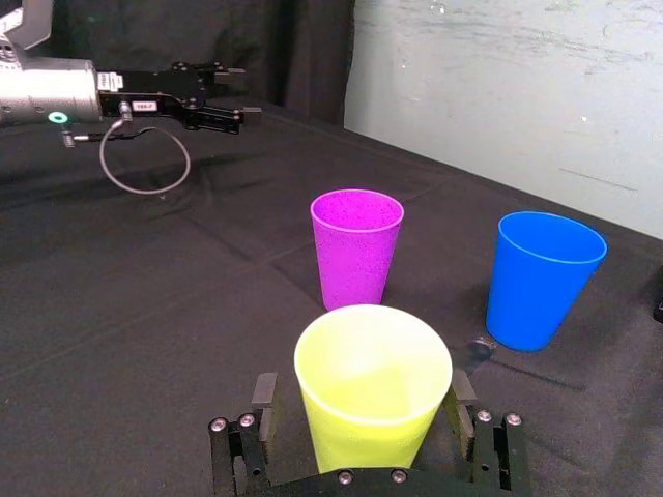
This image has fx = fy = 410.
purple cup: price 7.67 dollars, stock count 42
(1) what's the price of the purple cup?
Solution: the purple cup's price is 7.67 dollars.
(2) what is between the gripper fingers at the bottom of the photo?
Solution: the yellow-green cup
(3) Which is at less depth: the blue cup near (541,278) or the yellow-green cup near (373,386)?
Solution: the yellow-green cup
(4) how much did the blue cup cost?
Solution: i can't tell the blue cup's price from a photo.
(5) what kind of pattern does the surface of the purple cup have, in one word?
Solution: speckled
